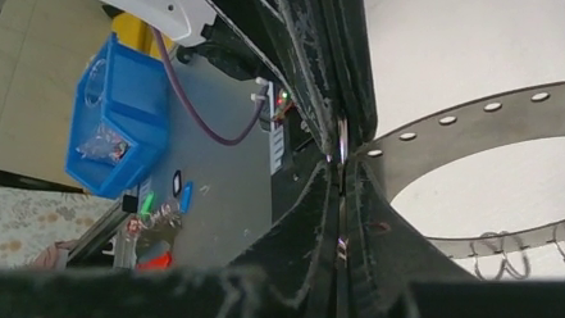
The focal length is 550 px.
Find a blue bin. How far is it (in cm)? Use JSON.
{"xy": [119, 103], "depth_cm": 88.0}
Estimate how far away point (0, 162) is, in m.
2.508
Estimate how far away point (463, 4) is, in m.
0.487
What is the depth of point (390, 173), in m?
0.174
